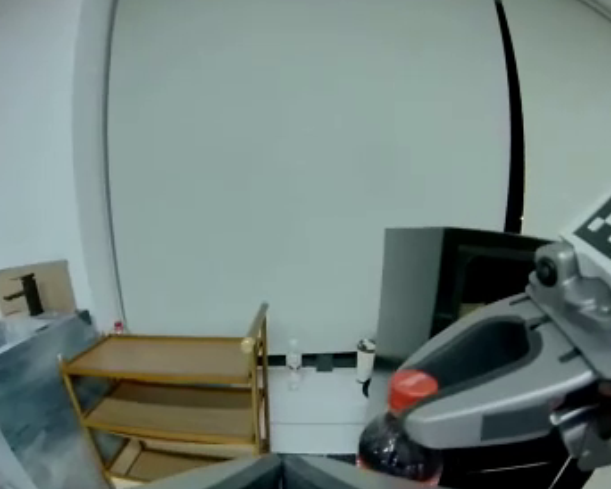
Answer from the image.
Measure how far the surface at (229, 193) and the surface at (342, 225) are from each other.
46.9 centimeters.
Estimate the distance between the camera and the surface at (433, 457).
11.1 centimeters.
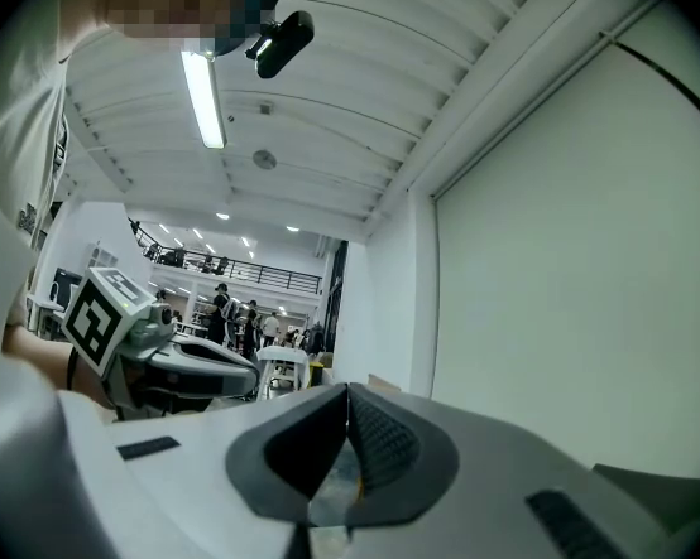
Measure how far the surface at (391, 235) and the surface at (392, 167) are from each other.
73.2 centimeters.
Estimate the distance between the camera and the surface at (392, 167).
185.5 centimeters.
